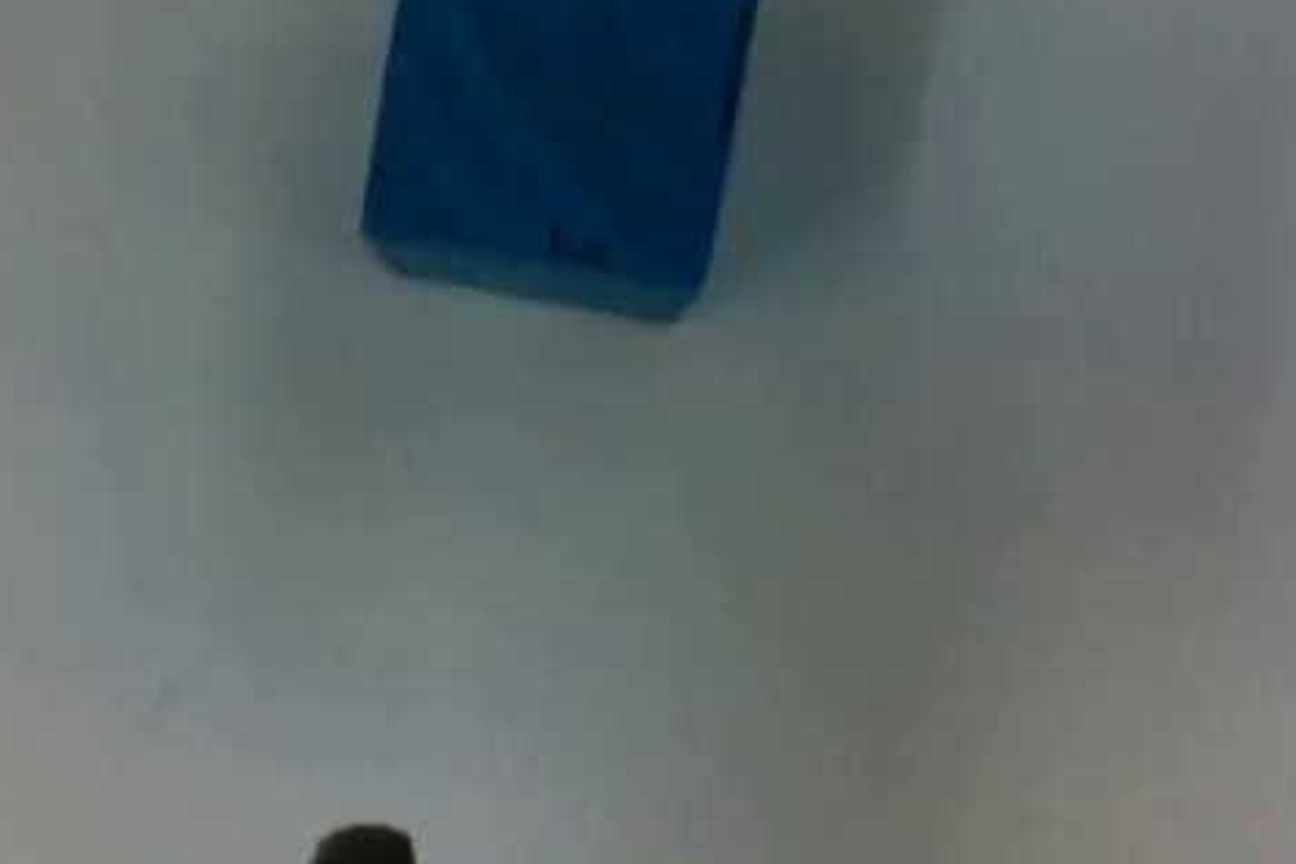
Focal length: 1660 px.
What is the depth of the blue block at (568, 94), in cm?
22.4
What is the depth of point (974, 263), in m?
0.278
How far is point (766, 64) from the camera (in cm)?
27.9
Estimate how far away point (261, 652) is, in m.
0.278
